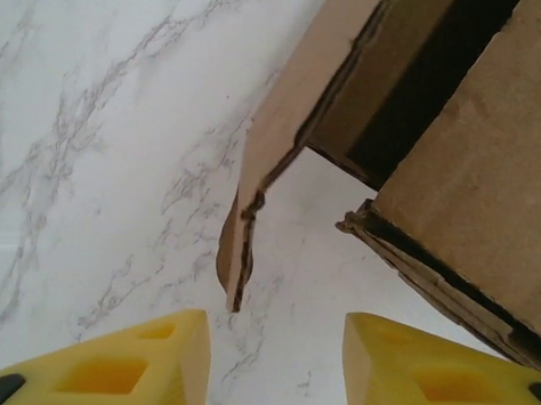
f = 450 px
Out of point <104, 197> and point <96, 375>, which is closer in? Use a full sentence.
Between point <104, 197> and point <96, 375>, the one closer to the camera is point <96, 375>.
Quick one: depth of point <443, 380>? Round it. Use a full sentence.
In camera coordinates, point <443, 380> has a depth of 0.07 meters.
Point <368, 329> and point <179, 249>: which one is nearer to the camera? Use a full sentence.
Between point <368, 329> and point <179, 249>, the one that comes first in depth is point <368, 329>.
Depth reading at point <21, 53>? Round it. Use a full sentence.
The estimated depth of point <21, 53> from the camera is 0.43 meters.
